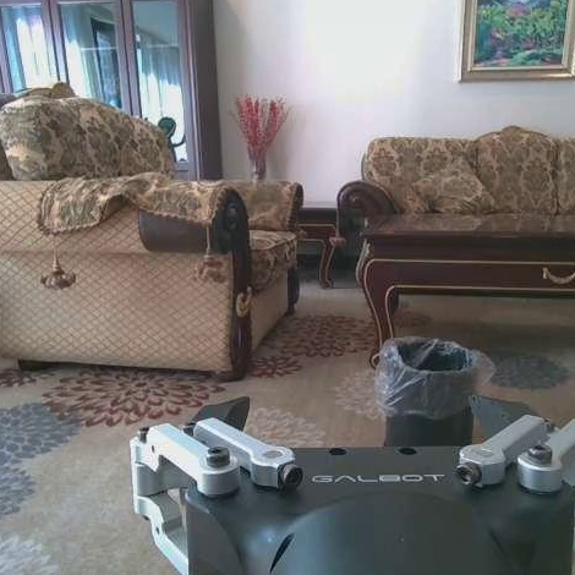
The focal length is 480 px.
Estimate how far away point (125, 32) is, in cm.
323.1
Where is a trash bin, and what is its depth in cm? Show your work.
Pixel: (426, 374)
Endpoints: (377, 392), (472, 392)
Apparent size = 472 − 377 = 95 px
True size ≈ 22.1 cm
Depth = focal length × true size / apparent size = 480 × 22.1 / 95 = 111.7 cm
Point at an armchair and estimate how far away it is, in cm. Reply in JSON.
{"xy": [170, 291], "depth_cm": 159.2}
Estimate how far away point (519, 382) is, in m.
1.657
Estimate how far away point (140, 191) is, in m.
1.395
